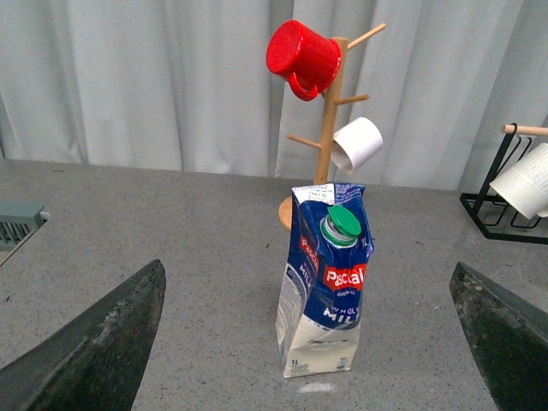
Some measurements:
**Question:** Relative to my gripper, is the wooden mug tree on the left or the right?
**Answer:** right

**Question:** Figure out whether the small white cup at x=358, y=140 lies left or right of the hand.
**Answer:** right

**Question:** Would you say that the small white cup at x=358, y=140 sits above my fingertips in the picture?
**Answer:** yes

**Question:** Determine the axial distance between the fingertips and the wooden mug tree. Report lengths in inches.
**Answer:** about 16 inches

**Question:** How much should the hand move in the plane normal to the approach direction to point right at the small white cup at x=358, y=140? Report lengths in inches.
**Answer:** 5 inches right, 4 inches down

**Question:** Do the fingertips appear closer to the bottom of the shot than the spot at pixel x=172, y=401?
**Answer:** no

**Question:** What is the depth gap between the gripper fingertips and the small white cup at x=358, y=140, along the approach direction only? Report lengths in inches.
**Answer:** about 17 inches

